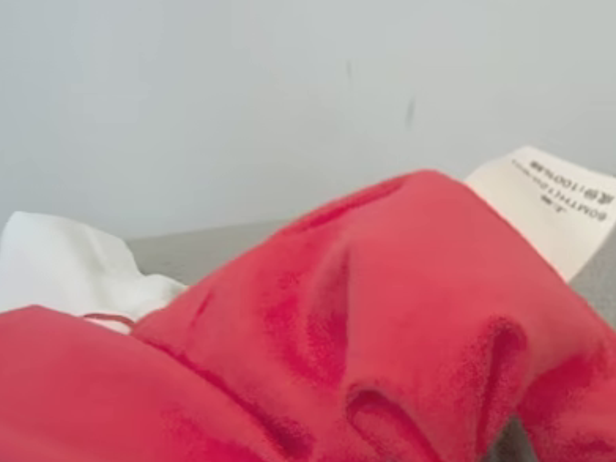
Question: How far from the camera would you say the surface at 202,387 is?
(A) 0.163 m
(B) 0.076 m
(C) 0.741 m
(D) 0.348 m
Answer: (A)

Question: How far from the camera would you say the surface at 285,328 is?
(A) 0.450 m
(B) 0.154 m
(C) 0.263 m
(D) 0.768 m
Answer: (B)

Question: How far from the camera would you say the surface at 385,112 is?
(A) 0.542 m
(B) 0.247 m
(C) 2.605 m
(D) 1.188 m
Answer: (A)

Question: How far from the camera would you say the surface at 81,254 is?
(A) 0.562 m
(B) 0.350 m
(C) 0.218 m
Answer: (B)

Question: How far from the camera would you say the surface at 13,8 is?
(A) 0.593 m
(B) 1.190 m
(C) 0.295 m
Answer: (A)

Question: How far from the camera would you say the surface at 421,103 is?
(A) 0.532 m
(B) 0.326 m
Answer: (A)

